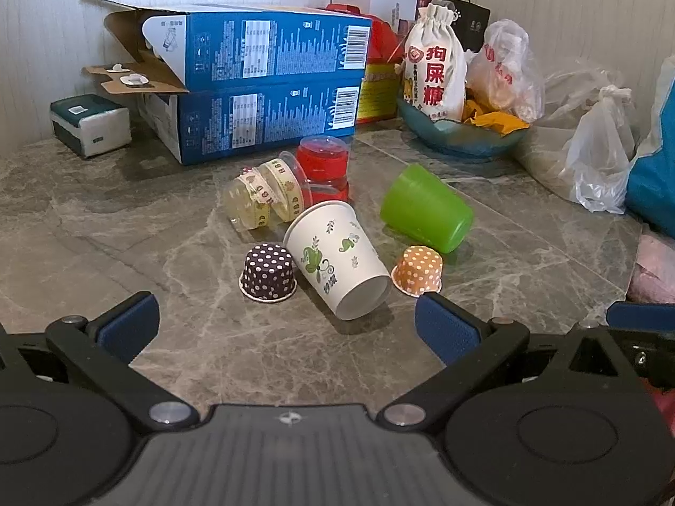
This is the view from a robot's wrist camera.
Q1. Gust hitting the blue bowl seen at 462,140 on its outward-facing side: would it move right or left in the photo?
A1. left

Q2. In this photo, which edge of the green plastic cup seen at 420,205 faces toward the purple dotted baking cup seen at 266,279: right or left?
A2. left

Q3. For someone being photographed and looking back at this camera, is the blue bowl seen at 462,140 on their right or left?
A3. left

Q4. Moving a pointer rightward across the image, is the green plastic cup seen at 420,205 reached after the purple dotted baking cup seen at 266,279?
A4. yes

